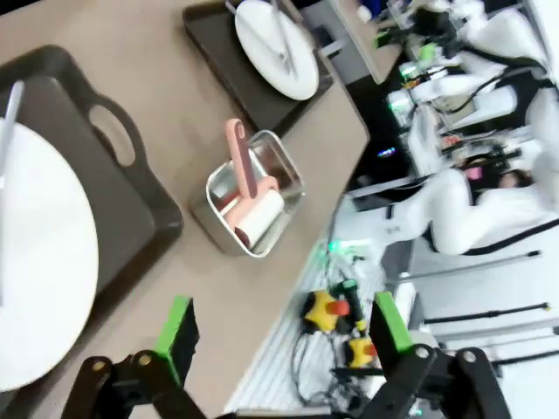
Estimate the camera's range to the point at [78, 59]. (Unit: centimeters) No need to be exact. 31 cm
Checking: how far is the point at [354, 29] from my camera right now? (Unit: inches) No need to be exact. 59 in
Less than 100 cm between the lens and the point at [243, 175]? Yes
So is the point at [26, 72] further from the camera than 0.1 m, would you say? Yes
